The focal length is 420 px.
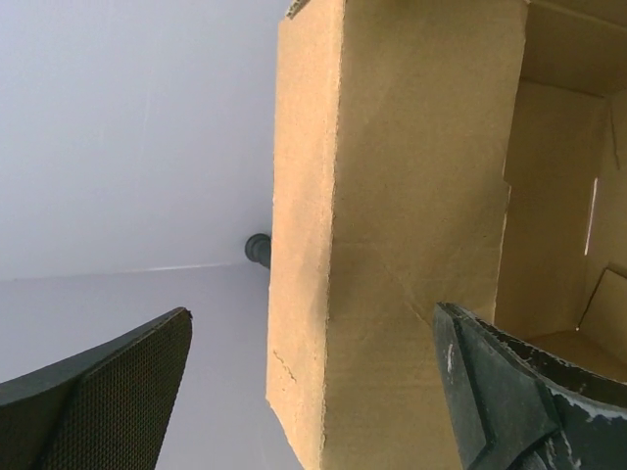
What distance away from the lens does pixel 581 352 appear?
0.296 metres

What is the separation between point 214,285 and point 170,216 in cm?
15.3

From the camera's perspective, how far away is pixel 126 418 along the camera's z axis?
10.5 cm

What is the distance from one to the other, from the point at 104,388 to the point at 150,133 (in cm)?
51.7

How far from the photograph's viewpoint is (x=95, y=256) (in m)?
0.674

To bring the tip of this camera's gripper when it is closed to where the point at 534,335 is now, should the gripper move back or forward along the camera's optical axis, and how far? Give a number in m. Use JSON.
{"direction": "forward", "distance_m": 0.165}

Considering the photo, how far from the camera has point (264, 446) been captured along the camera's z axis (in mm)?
579

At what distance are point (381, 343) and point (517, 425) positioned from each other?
6.2 cm

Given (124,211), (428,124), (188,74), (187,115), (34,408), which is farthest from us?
(124,211)

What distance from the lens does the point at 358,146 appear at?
13.8 cm

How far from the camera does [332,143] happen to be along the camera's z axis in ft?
0.453

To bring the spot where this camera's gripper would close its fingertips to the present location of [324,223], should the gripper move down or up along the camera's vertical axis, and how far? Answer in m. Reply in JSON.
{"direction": "up", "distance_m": 0.029}

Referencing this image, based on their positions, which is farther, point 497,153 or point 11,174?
point 11,174

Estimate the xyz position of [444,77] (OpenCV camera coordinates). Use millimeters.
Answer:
(45, -54, 142)

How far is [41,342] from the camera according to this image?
1.944 ft

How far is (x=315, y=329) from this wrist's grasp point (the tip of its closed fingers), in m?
0.009

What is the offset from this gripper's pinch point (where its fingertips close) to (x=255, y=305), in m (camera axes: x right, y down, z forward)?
(-0.103, 0.100, 0.602)

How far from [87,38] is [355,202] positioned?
1.463ft

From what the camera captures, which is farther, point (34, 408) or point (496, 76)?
point (496, 76)

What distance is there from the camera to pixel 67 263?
26.17 inches

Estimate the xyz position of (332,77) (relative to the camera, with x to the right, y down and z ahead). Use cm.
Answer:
(0.6, -5.1, 13.7)

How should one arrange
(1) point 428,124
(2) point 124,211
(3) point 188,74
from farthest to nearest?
(2) point 124,211 > (3) point 188,74 > (1) point 428,124

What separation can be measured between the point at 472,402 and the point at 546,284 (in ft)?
0.767

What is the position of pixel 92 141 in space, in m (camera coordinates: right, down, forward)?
(-0.273, -0.116, 0.538)

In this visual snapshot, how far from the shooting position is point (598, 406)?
0.061 metres

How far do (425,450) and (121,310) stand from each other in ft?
2.013
